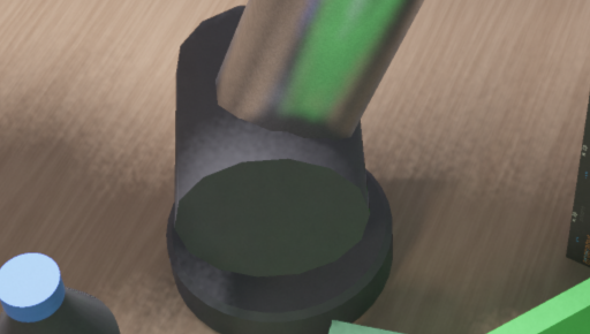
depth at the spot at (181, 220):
75.5 cm
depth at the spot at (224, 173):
72.6 cm
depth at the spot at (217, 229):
76.3 cm
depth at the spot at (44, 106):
97.7 cm
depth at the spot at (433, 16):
100.8 cm
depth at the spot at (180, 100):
78.6 cm
